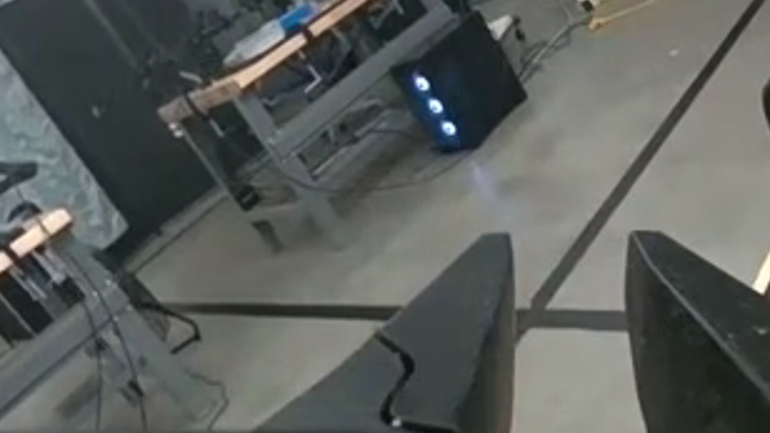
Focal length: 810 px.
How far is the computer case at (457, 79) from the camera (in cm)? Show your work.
Real size ≈ 47.7 cm
Endpoints: (434, 45), (492, 129)
Apparent size = √((492 − 434)² + (129 − 45)²) = 102 px
Distance from the camera = focal length × real size ÷ apparent size = 810 × 47.7 ÷ 102 = 378.8 cm
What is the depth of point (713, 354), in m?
0.07
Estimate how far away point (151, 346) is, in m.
2.79
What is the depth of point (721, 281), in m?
0.09
